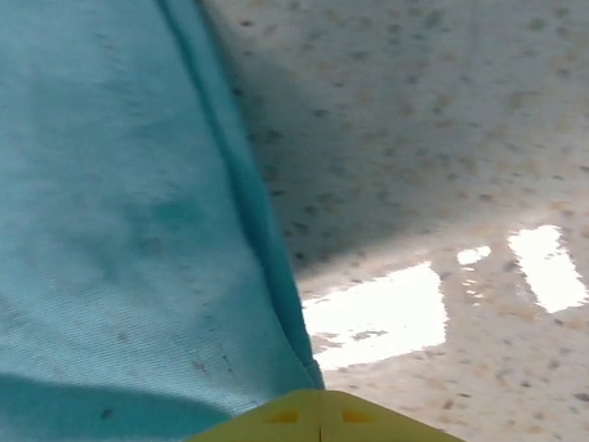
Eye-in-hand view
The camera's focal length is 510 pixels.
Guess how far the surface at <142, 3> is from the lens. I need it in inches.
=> 4
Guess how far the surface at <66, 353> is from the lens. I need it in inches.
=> 5
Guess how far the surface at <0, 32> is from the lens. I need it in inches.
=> 4
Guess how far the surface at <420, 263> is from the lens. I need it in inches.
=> 5
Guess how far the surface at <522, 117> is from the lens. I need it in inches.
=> 4
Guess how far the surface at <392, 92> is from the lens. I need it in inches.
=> 4
